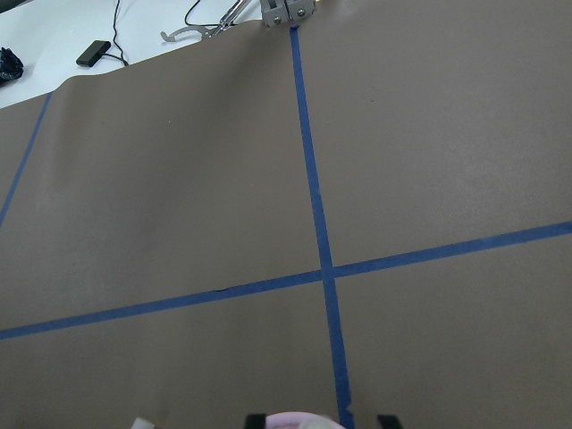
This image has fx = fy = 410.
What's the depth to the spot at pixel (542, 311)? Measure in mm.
Approximately 281 mm.
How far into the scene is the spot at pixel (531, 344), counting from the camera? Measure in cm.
Close to 27.3 cm.
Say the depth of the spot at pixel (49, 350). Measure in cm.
Roughly 38.5 cm.
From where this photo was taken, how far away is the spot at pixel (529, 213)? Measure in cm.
It's about 32.0 cm away.
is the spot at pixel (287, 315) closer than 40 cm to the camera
yes
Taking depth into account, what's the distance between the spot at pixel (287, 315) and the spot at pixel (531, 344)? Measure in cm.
The distance is about 17.3 cm.
